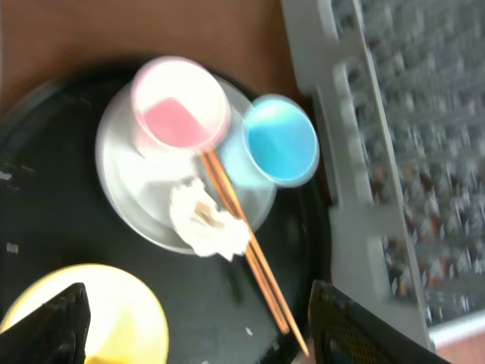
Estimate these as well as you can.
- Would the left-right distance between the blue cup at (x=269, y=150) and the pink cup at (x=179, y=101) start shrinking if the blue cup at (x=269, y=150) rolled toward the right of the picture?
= no
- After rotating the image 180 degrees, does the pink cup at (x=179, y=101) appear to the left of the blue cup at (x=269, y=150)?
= no
